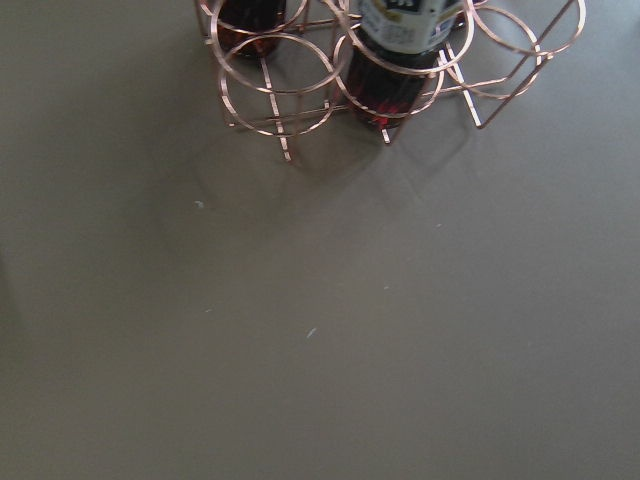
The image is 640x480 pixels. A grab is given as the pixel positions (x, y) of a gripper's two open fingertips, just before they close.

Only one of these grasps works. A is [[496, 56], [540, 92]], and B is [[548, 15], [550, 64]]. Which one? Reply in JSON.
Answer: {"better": "A", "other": "misses"}

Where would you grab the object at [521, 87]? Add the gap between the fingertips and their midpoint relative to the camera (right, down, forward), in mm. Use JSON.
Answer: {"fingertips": [[498, 57], [533, 93]], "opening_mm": 44, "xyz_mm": [171, -147, 407]}

